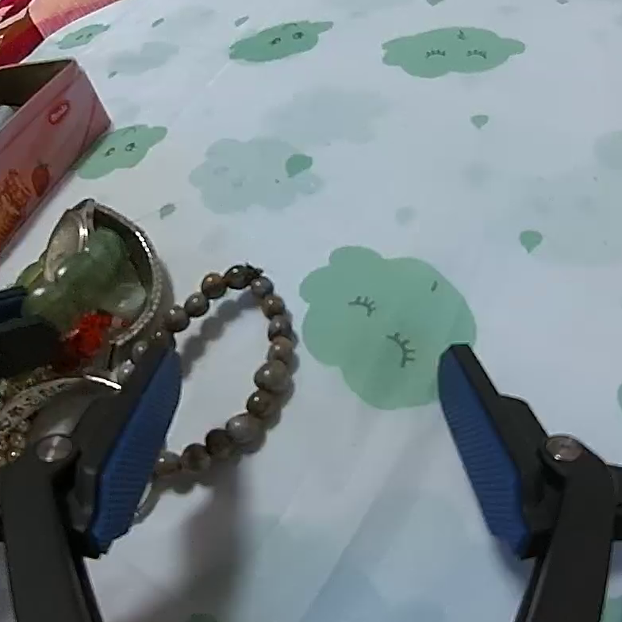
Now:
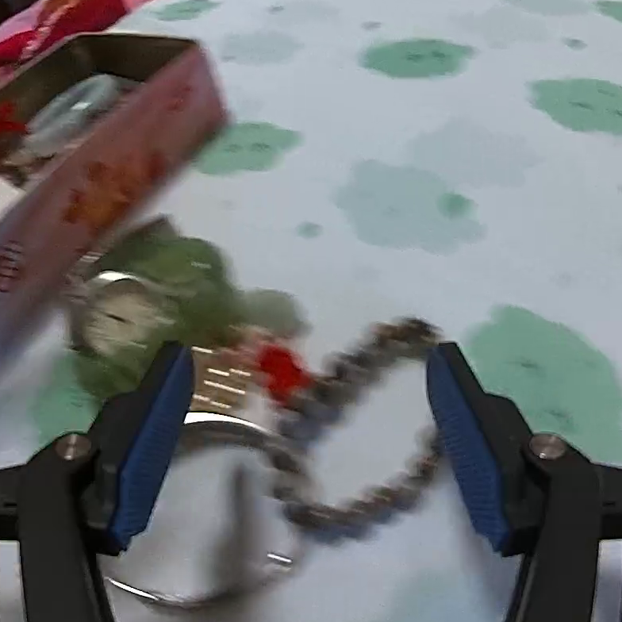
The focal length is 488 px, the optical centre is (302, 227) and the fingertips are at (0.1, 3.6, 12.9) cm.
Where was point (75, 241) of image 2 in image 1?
out of view
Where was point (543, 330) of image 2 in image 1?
[385, 266]
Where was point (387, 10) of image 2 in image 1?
[258, 3]
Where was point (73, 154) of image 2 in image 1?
out of view
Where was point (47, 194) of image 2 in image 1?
out of view
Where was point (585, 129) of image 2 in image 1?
[437, 73]
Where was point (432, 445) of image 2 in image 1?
[267, 386]
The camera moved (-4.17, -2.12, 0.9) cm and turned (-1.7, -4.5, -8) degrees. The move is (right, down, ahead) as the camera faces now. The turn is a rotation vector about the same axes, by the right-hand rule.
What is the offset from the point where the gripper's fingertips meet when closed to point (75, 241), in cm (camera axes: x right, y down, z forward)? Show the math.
In image 1: out of view, so can't triangulate
Depth ~ 20.8 cm
Right of the camera ~ -10.5 cm
Down from the camera ~ 0.6 cm
Offset = (right, down, depth) - fingertips = (-10.5, 0.6, 20.8) - (0.1, 3.6, 12.9) = (-10.6, -3.0, 7.9) cm
Between the fingers? no
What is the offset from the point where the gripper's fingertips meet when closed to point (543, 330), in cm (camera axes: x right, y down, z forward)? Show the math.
In image 1: (385, 266)
Lens distortion: too large to triangulate
Depth ~ 13.9 cm
Right of the camera ~ 7.7 cm
Down from the camera ~ 3.3 cm
Offset = (right, down, depth) - fingertips = (7.7, 3.3, 13.9) - (0.1, 3.6, 12.9) = (7.6, -0.3, 1.0) cm
Between the fingers? no
